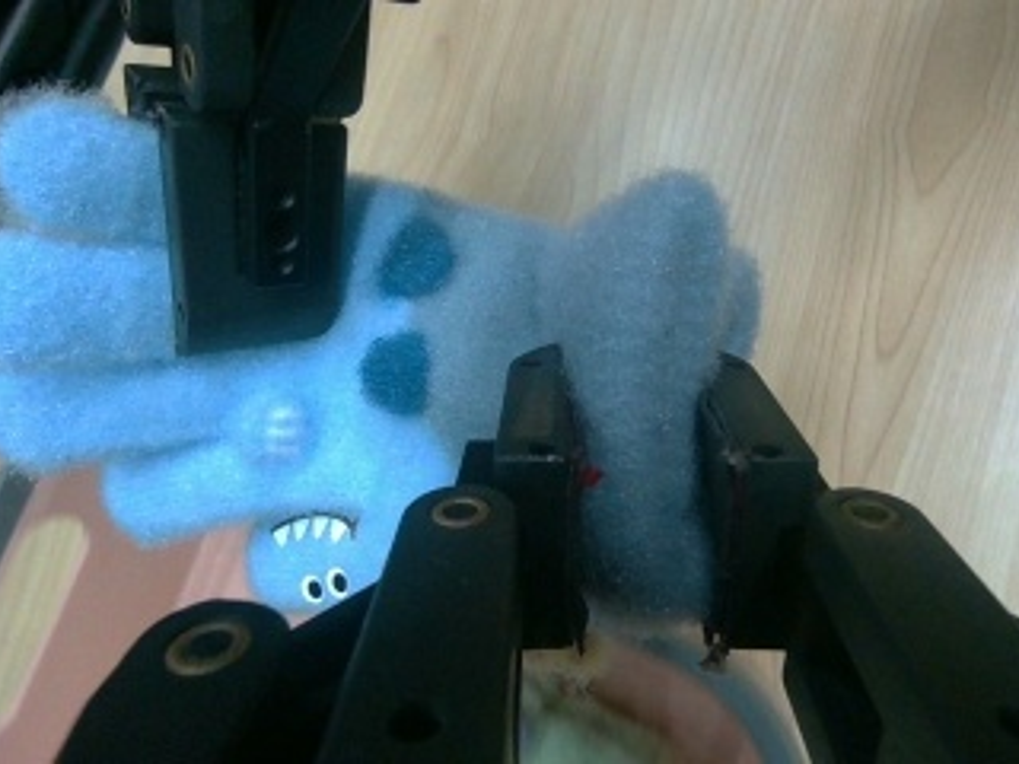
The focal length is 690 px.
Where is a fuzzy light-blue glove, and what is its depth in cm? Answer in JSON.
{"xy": [291, 437], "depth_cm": 12.1}
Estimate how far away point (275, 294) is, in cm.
11.1
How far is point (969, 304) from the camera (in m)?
0.217
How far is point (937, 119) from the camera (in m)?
0.235
